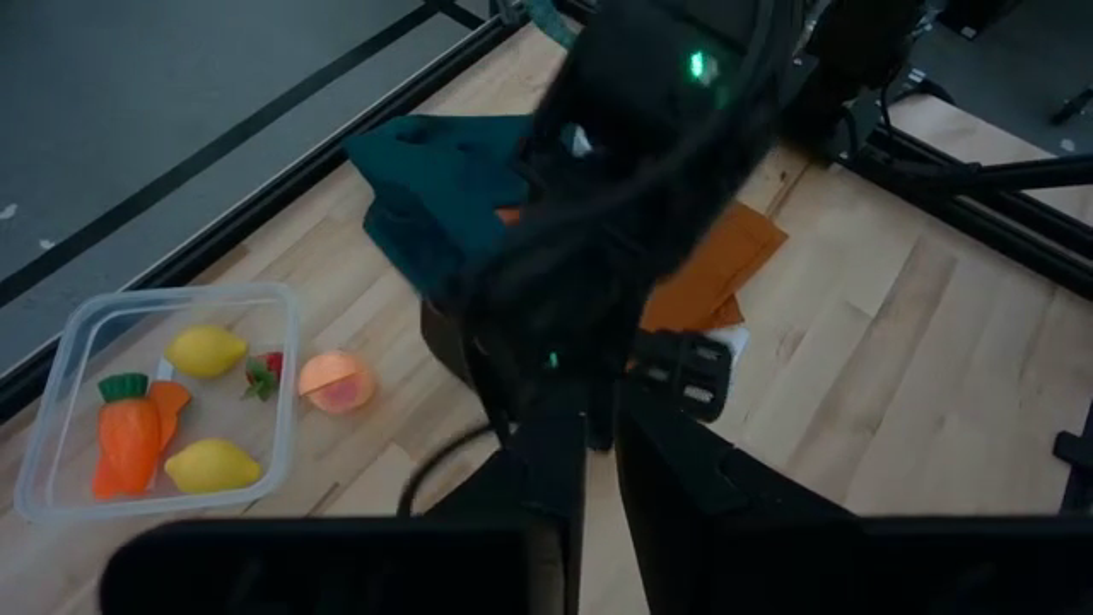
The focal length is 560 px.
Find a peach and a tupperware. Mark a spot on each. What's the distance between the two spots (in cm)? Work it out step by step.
Peach: pixel (337, 380), depth ≈ 43.4 cm
Tupperware: pixel (69, 349), depth ≈ 41.1 cm
Gap across the image ≈ 19.6 cm
Depth gap = 43.4 − 41.1 = 2.3 cm
Distance = √(gap across the image² + depth gap²) = √(19.6² + 2.3²) = 19.7 cm
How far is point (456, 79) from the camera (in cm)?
67.3
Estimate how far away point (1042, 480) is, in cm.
47.8
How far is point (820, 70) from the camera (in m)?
0.599
